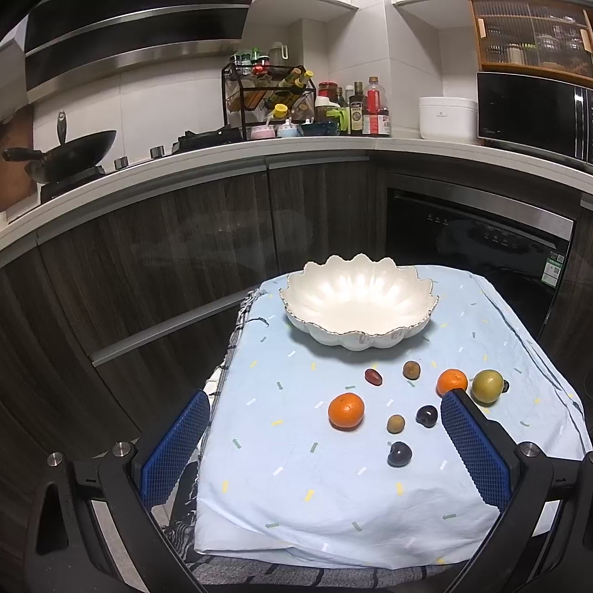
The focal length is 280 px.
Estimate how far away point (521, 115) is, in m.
0.506
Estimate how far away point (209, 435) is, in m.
0.321
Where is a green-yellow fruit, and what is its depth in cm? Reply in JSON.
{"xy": [486, 390], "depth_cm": 32.3}
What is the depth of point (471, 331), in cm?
47.7
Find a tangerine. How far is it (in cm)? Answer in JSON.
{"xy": [345, 408], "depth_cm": 32.2}
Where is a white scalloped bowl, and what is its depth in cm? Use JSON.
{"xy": [360, 303], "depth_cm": 57.1}
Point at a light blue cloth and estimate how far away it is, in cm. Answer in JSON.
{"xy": [291, 489], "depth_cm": 26.5}
